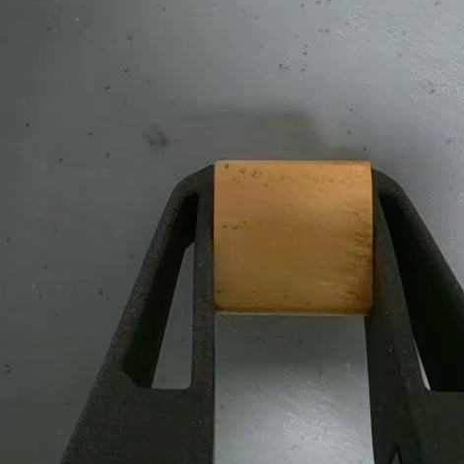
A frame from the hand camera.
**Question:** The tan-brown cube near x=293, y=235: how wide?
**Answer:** 0.030 m

